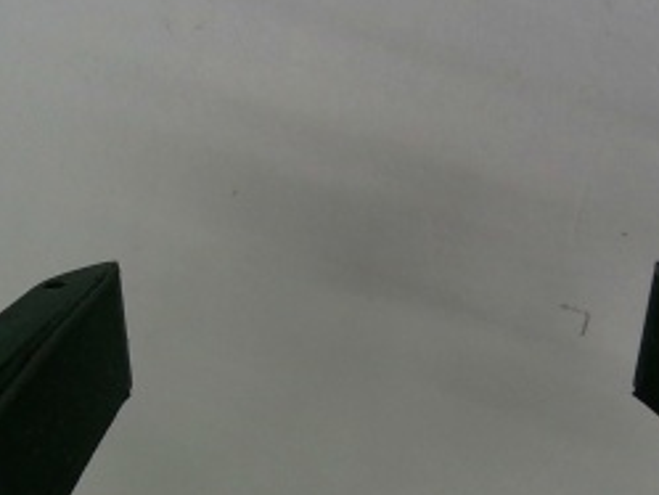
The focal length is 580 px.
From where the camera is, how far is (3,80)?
15.5 centimetres

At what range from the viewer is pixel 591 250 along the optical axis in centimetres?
12.8

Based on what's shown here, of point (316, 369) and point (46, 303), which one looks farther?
point (316, 369)

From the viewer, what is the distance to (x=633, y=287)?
0.13 meters

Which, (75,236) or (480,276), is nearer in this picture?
(480,276)

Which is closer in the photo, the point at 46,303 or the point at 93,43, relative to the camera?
the point at 46,303

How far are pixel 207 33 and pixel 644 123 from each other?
0.10 meters

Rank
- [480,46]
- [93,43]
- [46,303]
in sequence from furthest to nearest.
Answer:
[93,43]
[480,46]
[46,303]

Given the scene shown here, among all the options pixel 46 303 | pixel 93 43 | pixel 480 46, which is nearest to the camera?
pixel 46 303

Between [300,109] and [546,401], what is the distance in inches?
3.54

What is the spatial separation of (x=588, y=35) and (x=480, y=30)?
23 mm

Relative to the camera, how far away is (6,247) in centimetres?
16.1

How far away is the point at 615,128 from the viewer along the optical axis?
0.12 meters

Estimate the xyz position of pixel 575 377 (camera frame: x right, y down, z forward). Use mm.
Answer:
(57, 30, 132)

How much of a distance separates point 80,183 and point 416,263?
3.59 inches

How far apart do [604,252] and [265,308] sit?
8.1 cm

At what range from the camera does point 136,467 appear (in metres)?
0.16

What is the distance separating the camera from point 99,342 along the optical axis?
86 millimetres

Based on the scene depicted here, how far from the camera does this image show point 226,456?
0.15 meters

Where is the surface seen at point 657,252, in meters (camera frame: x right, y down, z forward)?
(0.071, 0.001, 0.125)

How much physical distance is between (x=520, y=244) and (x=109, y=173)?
0.10 metres

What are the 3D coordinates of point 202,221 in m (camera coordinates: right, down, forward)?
(-0.032, -0.007, 0.147)

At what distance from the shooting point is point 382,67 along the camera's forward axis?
13.3cm
